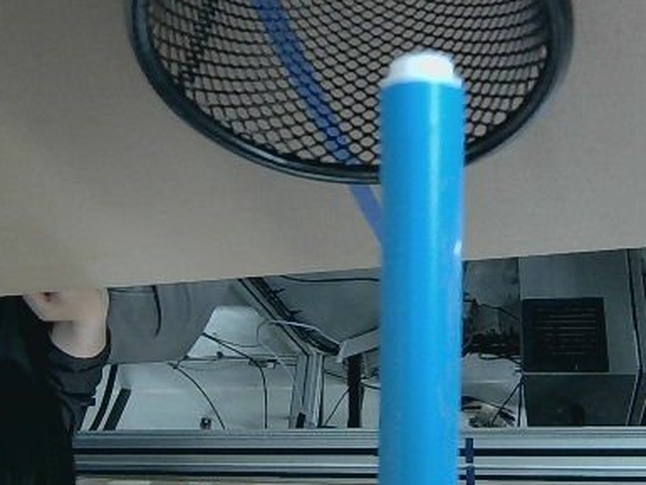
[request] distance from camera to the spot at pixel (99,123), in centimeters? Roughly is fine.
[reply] Around 36 cm.
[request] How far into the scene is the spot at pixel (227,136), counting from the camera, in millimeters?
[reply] Depth: 204 mm.
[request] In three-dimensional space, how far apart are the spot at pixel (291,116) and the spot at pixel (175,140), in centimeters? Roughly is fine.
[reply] Estimated: 15 cm.
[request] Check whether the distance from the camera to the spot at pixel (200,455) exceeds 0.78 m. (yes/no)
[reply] Yes
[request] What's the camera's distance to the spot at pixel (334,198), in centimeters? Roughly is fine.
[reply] Looks like 40 cm.
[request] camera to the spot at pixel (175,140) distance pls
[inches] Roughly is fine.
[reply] The spot at pixel (175,140) sits about 15 in away.
